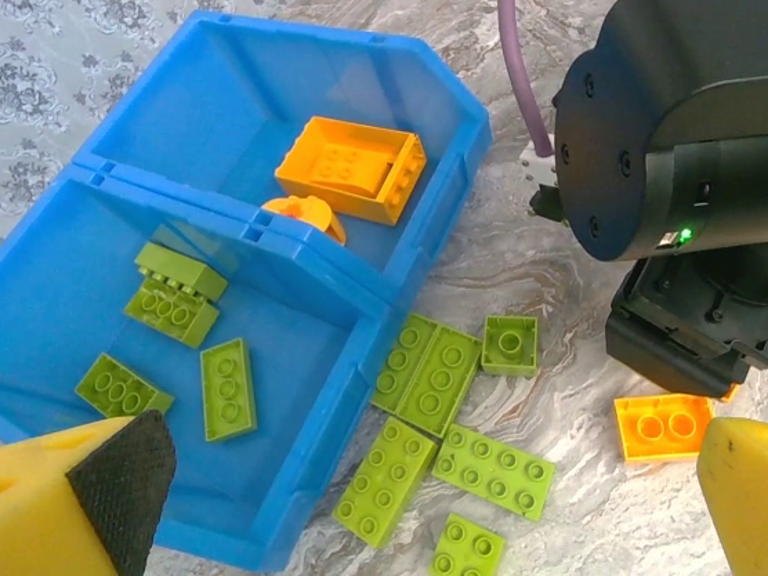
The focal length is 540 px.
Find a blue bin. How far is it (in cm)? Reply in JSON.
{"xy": [213, 174], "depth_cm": 46.0}
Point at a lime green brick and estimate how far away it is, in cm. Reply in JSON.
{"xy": [467, 551], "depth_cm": 27.9}
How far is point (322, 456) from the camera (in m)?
0.298
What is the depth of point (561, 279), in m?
0.359
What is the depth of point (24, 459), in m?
0.074
